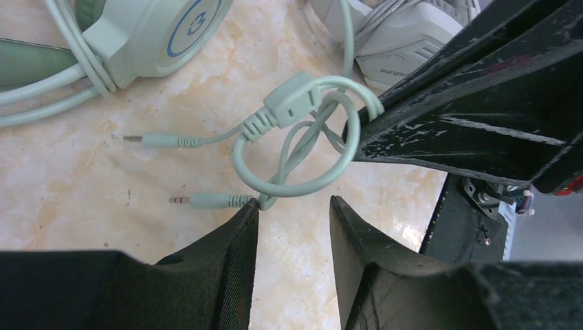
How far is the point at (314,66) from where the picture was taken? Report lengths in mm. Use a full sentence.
Measured from the camera, the point at (314,66) is 300 mm away.
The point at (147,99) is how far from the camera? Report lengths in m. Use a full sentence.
From the lens, the point at (147,99) is about 0.208 m away.
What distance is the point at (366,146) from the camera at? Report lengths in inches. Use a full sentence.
From the lens, the point at (366,146) is about 4.6 in away.
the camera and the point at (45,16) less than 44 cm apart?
yes
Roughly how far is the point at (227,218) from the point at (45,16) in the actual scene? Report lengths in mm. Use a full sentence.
The distance separating the point at (227,218) and the point at (45,16) is roughly 178 mm.
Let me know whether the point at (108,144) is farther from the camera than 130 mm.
yes
